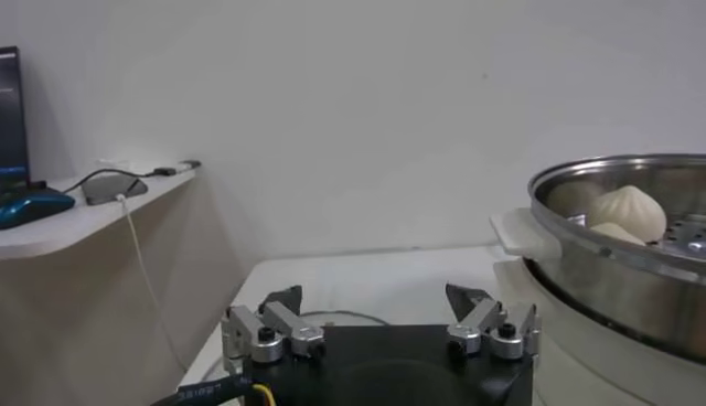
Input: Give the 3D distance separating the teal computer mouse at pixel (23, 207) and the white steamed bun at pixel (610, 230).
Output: 665 mm
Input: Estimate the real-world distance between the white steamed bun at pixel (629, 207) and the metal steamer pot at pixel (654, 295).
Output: 183 mm
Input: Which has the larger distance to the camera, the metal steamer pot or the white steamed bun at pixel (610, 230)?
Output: the white steamed bun
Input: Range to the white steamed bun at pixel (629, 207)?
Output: 385 mm
